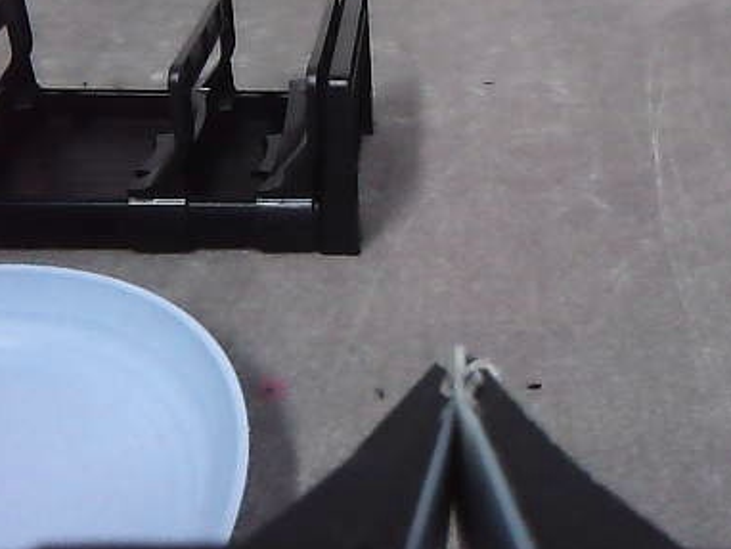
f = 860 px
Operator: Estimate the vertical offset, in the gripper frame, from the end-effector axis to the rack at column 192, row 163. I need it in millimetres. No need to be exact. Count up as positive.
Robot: -42
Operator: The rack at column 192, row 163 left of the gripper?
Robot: Yep.
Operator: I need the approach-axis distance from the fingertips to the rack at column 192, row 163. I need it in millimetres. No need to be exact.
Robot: 245
